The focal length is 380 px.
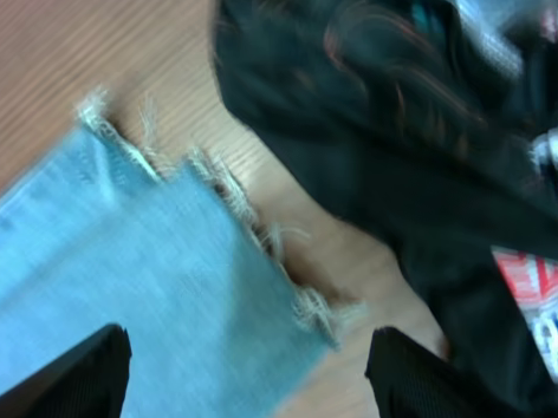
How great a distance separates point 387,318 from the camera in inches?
7.27

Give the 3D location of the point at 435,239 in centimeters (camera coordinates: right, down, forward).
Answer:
(6.2, 1.2, 15.8)

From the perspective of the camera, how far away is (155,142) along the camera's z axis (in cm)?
18.2

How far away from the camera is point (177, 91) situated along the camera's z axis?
178 mm

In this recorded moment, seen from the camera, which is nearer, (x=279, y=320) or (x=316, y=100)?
(x=316, y=100)

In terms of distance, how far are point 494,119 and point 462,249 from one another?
0.165 ft

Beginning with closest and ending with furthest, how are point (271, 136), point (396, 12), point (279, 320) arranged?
point (396, 12), point (271, 136), point (279, 320)

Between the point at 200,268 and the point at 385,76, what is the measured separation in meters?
0.121

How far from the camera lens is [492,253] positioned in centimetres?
15.4

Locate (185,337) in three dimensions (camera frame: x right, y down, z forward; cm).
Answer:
(-4.9, 6.7, 19.7)

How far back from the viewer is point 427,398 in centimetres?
6.9

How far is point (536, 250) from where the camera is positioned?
14.9 cm

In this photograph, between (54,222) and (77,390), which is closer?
(77,390)

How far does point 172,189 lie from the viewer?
0.606 ft

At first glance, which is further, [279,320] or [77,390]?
[279,320]

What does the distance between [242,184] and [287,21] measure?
72 millimetres

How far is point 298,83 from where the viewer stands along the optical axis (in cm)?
16.2

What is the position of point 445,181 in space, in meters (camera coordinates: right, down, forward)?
(0.064, -0.011, 0.153)

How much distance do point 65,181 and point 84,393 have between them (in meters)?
0.149

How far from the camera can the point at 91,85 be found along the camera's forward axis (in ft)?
0.594

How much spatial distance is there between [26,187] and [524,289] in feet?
0.766

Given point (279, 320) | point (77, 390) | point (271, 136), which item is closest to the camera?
point (77, 390)

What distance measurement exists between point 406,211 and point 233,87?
8.8 cm
